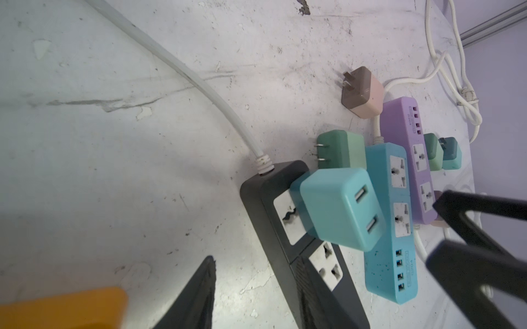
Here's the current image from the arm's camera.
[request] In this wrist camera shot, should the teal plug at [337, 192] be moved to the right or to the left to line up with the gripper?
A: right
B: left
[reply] B: left
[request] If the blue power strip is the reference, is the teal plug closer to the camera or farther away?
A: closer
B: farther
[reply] A: closer
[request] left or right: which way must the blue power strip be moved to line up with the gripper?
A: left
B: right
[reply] A: left
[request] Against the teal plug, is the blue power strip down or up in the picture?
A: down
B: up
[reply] A: down
